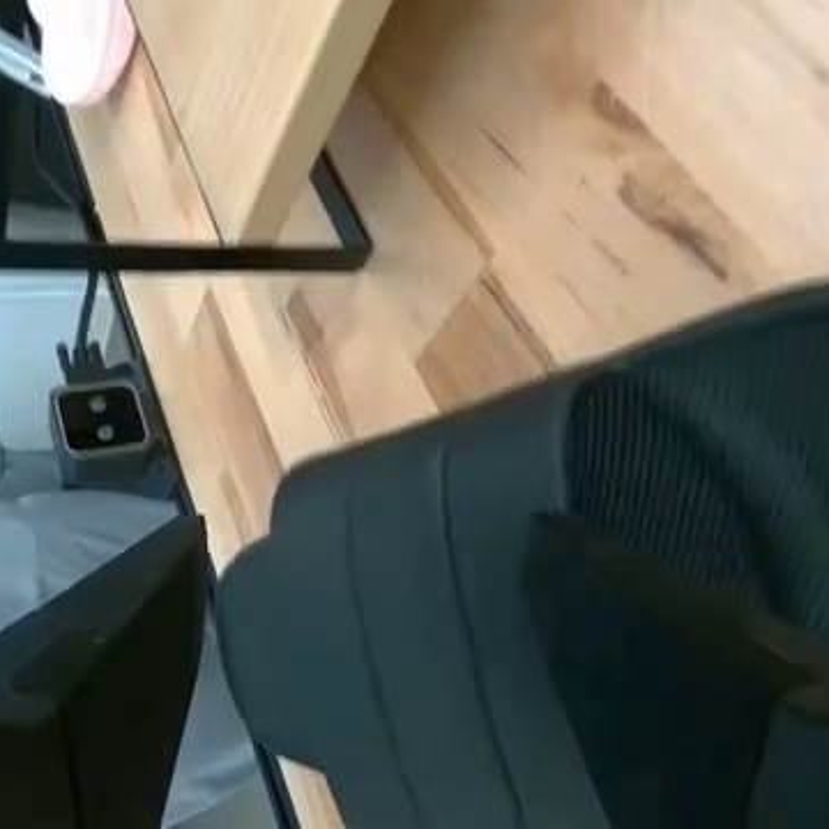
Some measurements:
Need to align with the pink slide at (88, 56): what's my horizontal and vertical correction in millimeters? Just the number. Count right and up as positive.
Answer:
[-128, 97]
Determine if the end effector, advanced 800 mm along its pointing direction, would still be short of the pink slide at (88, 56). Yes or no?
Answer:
no
